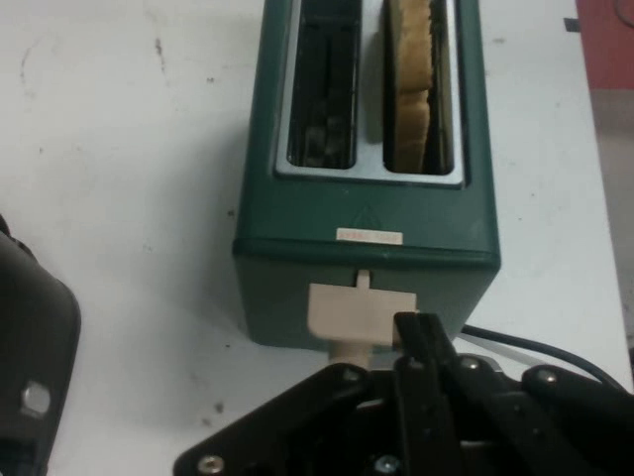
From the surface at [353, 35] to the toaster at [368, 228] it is 15.9 cm.
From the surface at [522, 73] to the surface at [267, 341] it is 32.6 cm.
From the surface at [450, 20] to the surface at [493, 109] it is 19.0 cm.
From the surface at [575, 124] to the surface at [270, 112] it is 31.3 cm.
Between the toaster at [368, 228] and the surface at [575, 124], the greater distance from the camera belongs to the surface at [575, 124].
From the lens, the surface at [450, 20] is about 33.8 cm away.
